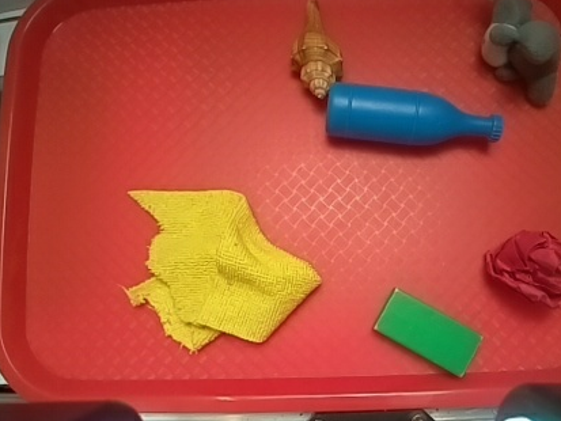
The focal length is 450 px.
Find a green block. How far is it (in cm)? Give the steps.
Position in the image: (428, 330)
Edge pixels: (417, 354), (440, 311)
Apparent size = sqrt((440 - 417)**2 + (354 - 311)**2) = 49 px
Actual size ~ 3.0 cm
Distance from the camera = focal length * actual size / apparent size = 450 * 3.0 / 49 = 27.6 cm
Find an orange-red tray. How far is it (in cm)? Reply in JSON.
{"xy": [71, 99], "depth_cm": 30.6}
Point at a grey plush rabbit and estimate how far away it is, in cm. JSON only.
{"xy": [516, 33], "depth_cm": 26.8}
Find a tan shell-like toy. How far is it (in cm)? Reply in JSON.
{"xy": [317, 56], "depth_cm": 28.4}
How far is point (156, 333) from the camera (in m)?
0.29
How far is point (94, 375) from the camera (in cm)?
29.0
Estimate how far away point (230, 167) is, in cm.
30.3
